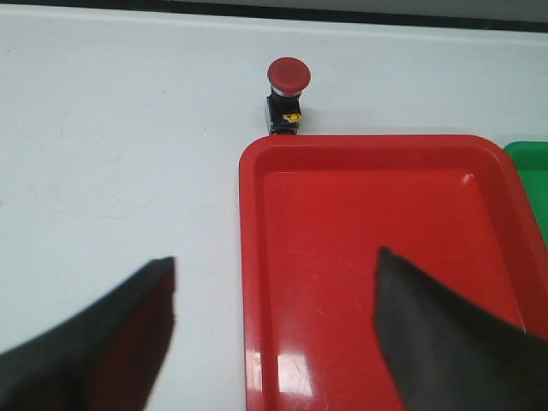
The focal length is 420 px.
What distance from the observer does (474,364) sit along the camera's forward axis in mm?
75

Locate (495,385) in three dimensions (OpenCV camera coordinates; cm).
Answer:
(3.6, 3.3, 7.0)

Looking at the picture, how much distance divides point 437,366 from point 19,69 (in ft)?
1.603

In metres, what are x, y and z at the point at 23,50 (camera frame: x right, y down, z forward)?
(-0.267, -0.144, 0.450)

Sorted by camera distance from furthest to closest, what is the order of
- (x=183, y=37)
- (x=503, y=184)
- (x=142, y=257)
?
1. (x=183, y=37)
2. (x=503, y=184)
3. (x=142, y=257)

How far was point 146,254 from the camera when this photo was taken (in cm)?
36.2

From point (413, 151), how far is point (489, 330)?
0.351m

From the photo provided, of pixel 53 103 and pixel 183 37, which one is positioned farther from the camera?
pixel 183 37

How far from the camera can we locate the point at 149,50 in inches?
18.45

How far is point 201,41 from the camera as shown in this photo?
1.587ft

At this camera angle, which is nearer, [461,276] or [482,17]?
[461,276]

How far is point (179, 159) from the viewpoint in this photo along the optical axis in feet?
1.345

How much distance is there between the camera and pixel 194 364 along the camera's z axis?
1.070ft

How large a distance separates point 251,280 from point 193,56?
27.2 centimetres

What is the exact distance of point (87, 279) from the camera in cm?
34.8

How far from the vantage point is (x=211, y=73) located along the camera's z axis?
1.524 feet

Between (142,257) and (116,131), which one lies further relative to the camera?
(116,131)

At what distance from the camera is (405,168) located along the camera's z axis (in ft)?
1.393

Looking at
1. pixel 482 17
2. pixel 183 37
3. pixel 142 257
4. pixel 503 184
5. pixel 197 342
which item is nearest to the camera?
pixel 197 342

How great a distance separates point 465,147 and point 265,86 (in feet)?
0.705

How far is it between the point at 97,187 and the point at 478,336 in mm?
373

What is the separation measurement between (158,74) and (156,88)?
0.062 ft

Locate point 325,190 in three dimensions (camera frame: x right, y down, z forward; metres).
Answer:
(0.050, 0.004, 0.407)
